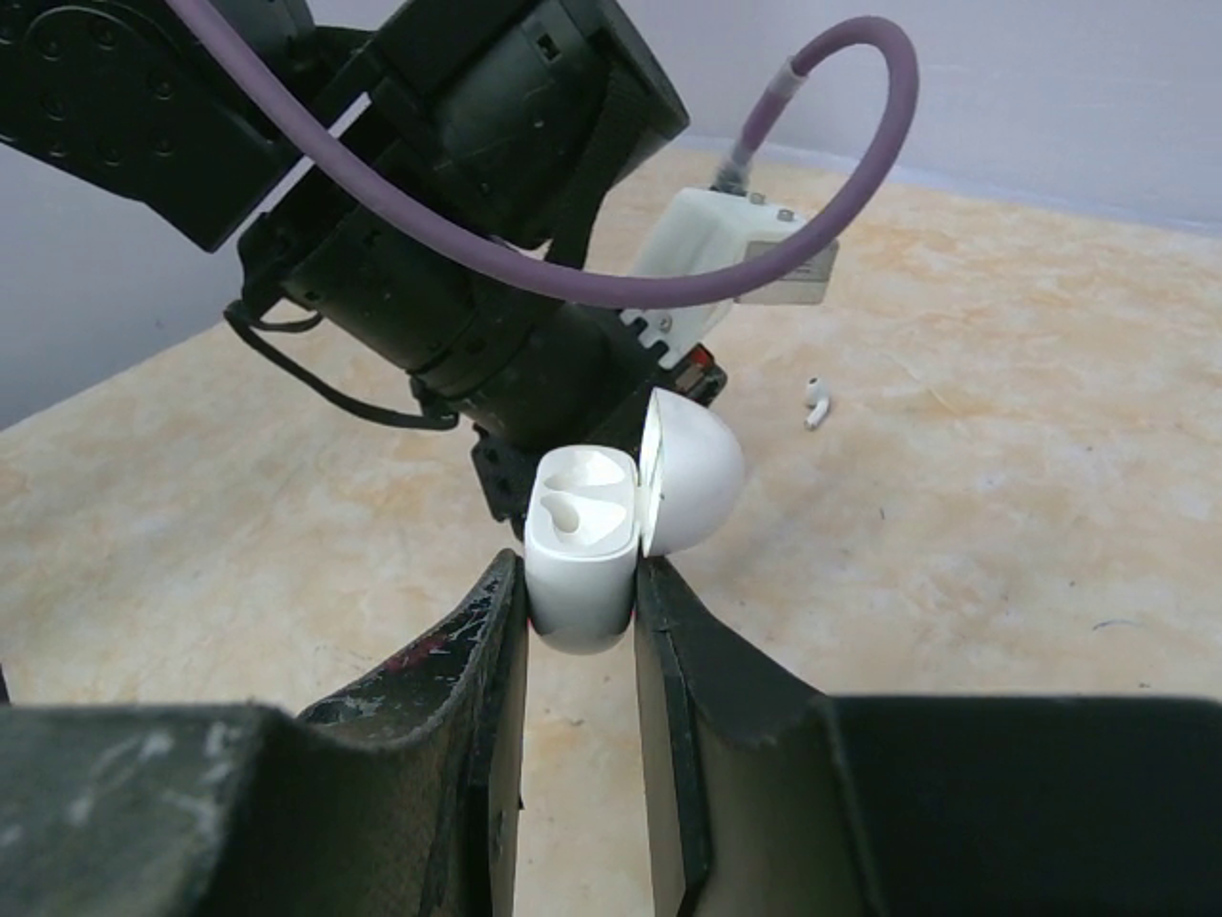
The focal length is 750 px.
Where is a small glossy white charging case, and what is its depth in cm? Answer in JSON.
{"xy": [604, 511], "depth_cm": 13.4}
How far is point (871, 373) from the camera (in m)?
0.444
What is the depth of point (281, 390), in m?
0.556
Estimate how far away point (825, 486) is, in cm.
38.1
